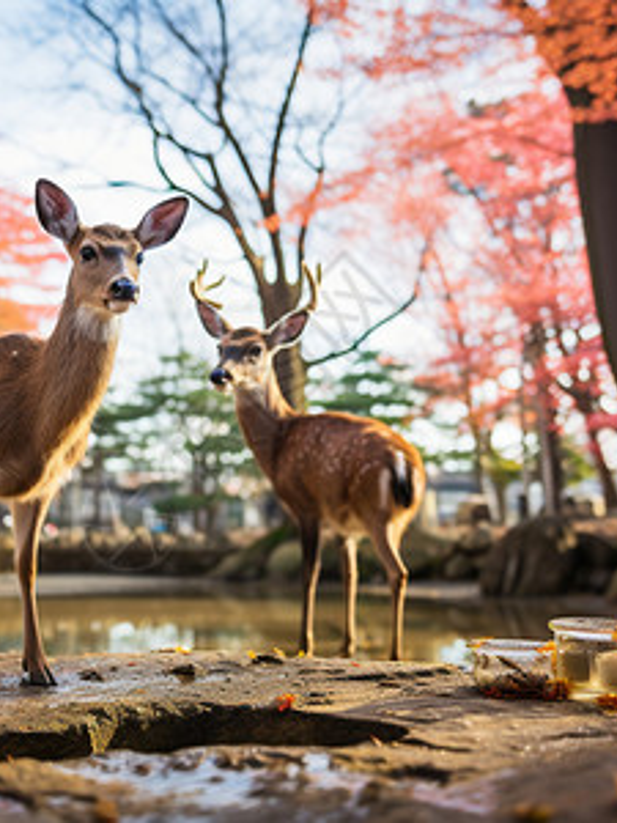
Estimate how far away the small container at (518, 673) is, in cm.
251.6
